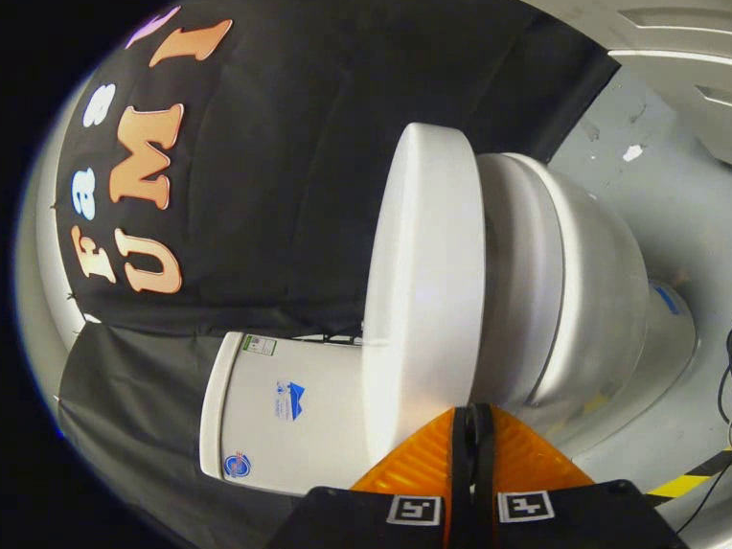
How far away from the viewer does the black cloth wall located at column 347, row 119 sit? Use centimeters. The black cloth wall located at column 347, row 119 lies at roughly 80.8 centimeters from the camera.
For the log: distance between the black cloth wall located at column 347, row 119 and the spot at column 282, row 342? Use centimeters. The distance of the black cloth wall located at column 347, row 119 from the spot at column 282, row 342 is about 68.8 centimeters.
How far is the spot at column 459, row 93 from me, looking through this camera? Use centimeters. The spot at column 459, row 93 lies at roughly 73.5 centimeters from the camera.
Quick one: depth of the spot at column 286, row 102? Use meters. Looking through the camera, the spot at column 286, row 102 is about 0.759 meters away.
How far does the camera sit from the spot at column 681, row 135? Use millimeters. The z-distance from the camera to the spot at column 681, row 135 is 338 millimeters.
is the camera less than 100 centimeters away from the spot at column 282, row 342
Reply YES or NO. YES
